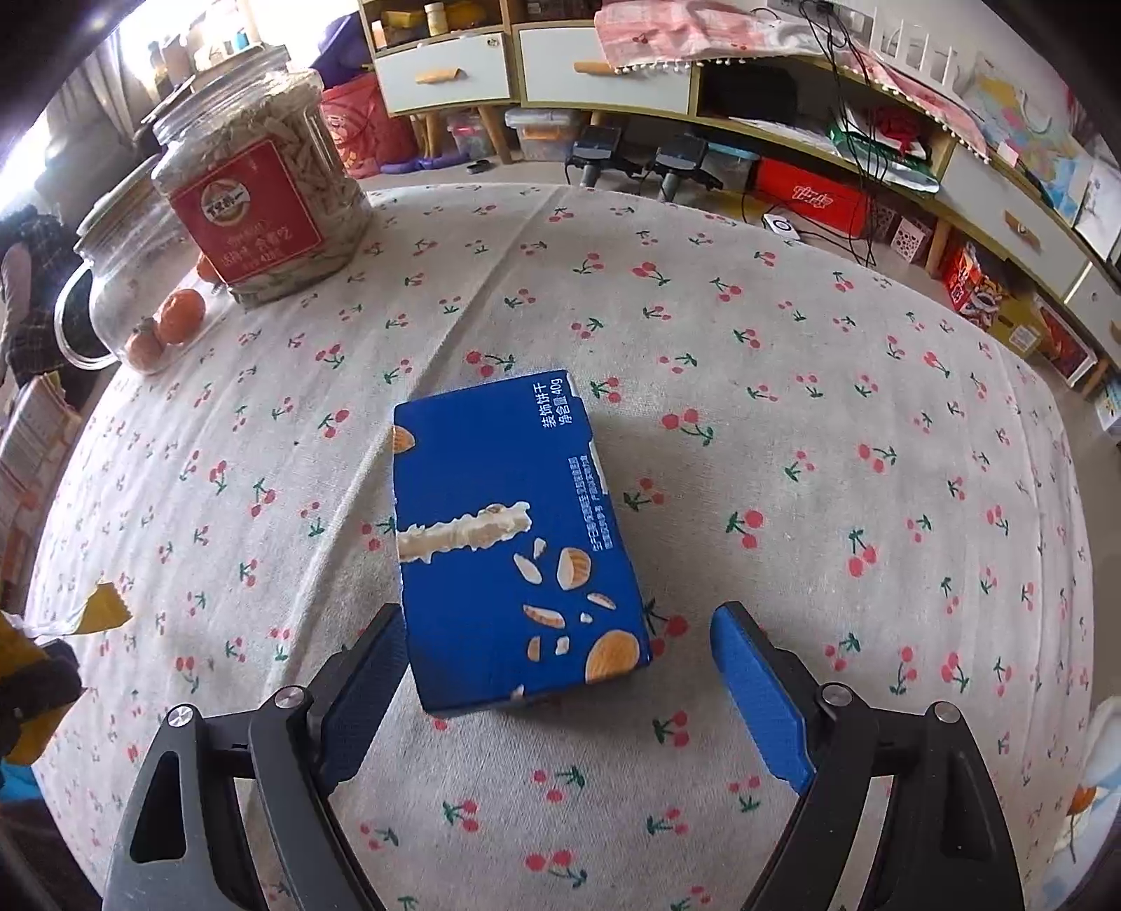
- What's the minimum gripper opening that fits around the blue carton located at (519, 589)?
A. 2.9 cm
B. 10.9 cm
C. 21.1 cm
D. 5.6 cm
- D.
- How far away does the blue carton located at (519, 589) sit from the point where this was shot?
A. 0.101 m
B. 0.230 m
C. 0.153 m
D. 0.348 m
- A.
